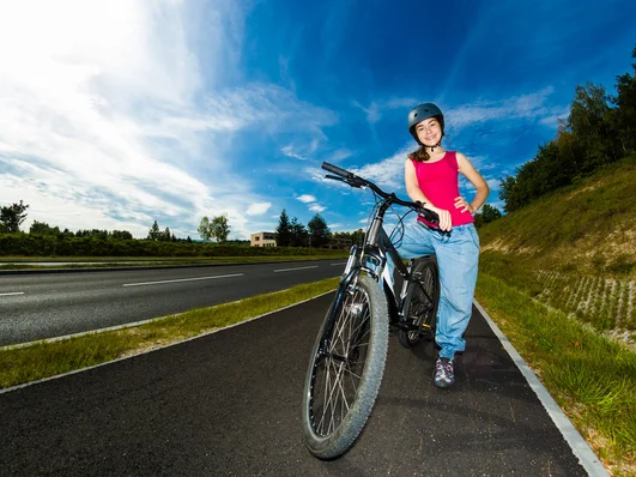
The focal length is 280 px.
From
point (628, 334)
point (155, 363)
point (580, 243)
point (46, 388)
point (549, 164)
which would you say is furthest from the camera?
point (549, 164)

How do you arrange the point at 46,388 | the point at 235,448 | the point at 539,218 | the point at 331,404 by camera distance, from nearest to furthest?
the point at 235,448 < the point at 331,404 < the point at 46,388 < the point at 539,218

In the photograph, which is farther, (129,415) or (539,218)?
(539,218)

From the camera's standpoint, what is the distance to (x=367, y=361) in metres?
1.72

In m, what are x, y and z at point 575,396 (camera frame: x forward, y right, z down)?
(2.43, 2.34, 1.42)

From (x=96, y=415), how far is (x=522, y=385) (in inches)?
150

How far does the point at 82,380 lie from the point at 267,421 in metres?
1.98

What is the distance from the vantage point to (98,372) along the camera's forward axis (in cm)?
303

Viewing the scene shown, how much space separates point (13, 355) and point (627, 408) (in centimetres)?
596

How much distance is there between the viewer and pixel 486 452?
1.79 m

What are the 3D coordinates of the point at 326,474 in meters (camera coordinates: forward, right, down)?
(1.62, 0.06, 1.35)

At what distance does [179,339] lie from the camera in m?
4.25

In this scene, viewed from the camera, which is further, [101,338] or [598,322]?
[598,322]

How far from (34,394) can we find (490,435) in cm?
367

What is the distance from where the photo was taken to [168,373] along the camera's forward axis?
3.03 m

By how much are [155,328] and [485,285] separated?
1145 cm

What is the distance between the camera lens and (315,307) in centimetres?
700

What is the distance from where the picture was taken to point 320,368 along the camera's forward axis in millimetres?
2131

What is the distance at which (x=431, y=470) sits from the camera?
163 cm

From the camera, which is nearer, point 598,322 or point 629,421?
point 629,421

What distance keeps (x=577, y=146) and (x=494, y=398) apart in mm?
54641

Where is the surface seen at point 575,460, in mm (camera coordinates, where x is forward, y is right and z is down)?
(1653, 1589, 1366)

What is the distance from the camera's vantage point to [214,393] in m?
2.60
